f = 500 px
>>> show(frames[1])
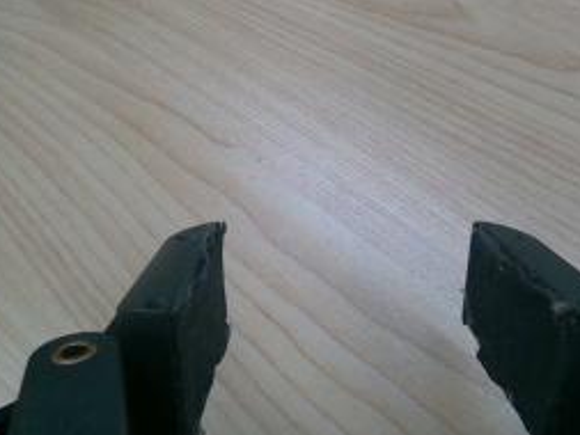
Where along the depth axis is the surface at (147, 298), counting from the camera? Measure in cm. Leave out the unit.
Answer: 7.0
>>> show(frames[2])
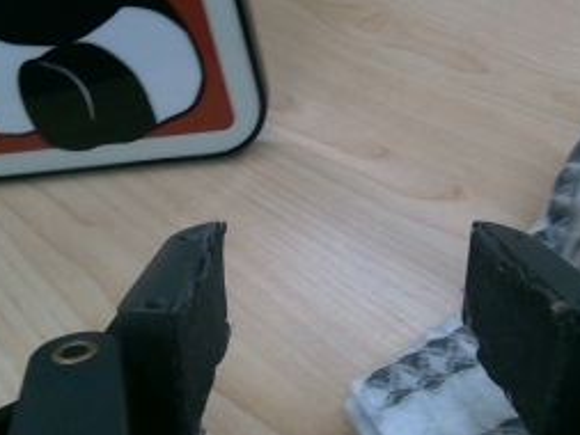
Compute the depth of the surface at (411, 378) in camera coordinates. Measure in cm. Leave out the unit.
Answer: 14.4
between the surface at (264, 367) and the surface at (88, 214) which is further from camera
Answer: surface at (88, 214)
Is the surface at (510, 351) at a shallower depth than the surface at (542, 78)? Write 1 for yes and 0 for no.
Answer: 1
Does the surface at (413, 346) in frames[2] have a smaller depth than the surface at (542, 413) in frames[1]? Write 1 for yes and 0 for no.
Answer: 0
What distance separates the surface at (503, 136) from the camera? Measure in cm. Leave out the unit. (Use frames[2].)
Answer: 19.4
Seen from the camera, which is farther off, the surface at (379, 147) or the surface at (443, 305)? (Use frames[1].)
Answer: surface at (379, 147)
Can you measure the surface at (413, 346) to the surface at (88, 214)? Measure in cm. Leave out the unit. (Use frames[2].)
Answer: 14.5
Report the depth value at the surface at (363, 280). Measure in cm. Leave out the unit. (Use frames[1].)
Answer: 15.4
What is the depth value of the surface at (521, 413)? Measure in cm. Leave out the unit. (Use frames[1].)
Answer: 7.8
